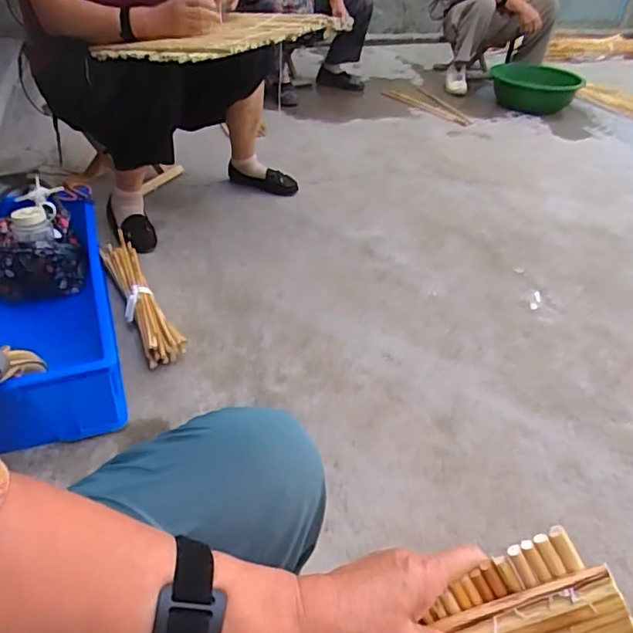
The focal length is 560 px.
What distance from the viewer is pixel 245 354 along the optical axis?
117.5 centimetres

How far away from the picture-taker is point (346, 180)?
6.699 ft

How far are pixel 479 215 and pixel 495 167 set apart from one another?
0.520m

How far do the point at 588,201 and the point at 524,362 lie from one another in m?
0.988

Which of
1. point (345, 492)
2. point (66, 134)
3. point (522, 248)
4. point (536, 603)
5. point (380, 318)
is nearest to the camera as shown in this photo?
point (536, 603)

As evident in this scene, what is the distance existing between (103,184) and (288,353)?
1103 millimetres

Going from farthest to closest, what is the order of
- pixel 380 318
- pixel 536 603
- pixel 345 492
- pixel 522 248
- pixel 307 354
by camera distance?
pixel 522 248 > pixel 380 318 > pixel 307 354 > pixel 345 492 > pixel 536 603

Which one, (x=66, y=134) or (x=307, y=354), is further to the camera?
(x=66, y=134)

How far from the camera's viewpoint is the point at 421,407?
1.088m

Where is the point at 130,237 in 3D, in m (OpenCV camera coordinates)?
(-0.495, -0.211, 1.497)

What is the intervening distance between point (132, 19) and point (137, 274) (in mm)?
580

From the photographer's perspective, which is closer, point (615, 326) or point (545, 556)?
point (545, 556)

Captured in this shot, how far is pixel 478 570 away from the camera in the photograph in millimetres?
353

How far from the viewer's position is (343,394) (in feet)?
3.667

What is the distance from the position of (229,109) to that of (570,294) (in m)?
1.083

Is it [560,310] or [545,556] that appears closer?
[545,556]

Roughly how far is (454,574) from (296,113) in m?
2.718

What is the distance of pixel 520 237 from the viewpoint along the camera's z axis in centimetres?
168.5

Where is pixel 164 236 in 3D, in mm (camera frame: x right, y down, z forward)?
(-426, -224, 1578)

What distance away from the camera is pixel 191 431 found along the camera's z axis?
0.404 m

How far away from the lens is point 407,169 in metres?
2.140

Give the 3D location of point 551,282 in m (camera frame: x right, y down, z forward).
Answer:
(0.629, -0.092, 1.505)

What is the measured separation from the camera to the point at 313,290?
4.625 feet
